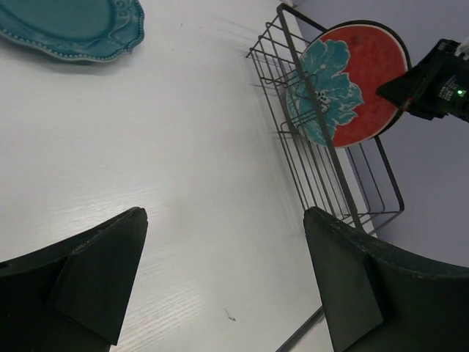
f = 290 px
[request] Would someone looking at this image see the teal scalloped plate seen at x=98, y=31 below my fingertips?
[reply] No.
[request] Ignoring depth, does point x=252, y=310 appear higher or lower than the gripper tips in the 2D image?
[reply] In the 2D image, point x=252, y=310 appears lower than the gripper tips.
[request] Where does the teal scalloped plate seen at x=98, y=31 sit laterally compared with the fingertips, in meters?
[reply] Close to 0.154 m left.
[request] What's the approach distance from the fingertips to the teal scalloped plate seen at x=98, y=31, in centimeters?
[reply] Still 26.2 cm.
